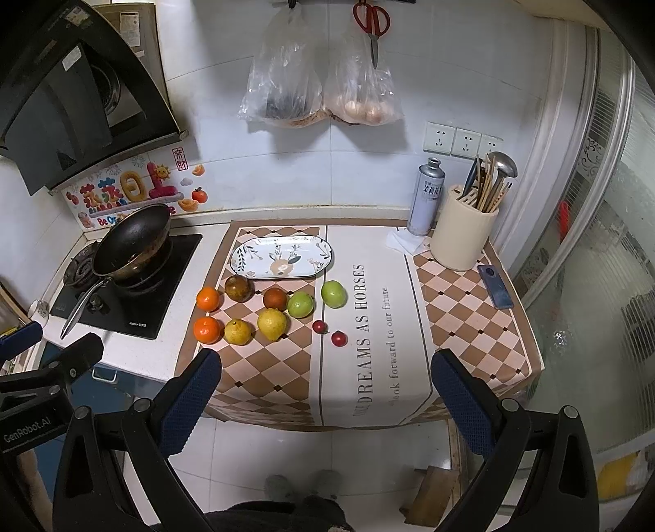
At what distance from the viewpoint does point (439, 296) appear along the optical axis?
23.06 inches

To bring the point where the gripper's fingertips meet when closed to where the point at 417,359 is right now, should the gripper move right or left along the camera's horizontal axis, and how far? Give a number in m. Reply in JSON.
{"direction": "right", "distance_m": 0.189}

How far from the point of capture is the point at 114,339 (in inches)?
19.93

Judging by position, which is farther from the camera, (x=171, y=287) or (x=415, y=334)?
(x=171, y=287)

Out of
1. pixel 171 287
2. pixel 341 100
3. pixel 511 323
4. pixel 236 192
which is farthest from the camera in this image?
pixel 236 192

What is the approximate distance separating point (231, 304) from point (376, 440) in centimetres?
91.8

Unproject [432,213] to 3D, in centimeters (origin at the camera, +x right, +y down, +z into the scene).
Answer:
(31.1, -18.9, 67.6)

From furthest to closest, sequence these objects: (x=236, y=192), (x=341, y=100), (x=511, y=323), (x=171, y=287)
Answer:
1. (x=236, y=192)
2. (x=171, y=287)
3. (x=511, y=323)
4. (x=341, y=100)

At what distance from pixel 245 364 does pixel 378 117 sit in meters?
0.603

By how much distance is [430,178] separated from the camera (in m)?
0.593

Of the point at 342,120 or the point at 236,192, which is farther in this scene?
the point at 236,192

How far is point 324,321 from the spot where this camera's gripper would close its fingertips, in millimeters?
428

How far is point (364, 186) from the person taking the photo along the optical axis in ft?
2.357

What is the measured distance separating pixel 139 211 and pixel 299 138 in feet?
1.890

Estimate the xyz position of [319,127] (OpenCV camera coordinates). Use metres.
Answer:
(-0.017, -0.393, 0.579)

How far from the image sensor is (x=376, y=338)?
1.710ft

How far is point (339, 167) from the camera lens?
2.208 ft

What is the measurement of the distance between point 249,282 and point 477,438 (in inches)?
22.86

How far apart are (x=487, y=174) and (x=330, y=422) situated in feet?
2.367

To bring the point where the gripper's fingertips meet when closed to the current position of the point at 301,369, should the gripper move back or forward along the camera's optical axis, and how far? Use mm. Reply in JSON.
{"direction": "forward", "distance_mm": 351}

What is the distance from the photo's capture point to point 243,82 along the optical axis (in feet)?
1.534

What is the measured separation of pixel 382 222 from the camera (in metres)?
0.783

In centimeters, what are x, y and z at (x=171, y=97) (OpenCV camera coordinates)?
(-42.5, -49.7, 46.1)

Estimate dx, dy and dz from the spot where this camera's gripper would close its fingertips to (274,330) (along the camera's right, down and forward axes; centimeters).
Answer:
(-10.6, 7.0, 36.7)

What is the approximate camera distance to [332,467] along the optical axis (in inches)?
35.36

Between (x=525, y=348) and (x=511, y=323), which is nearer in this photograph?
(x=525, y=348)

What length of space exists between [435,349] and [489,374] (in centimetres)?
14.7
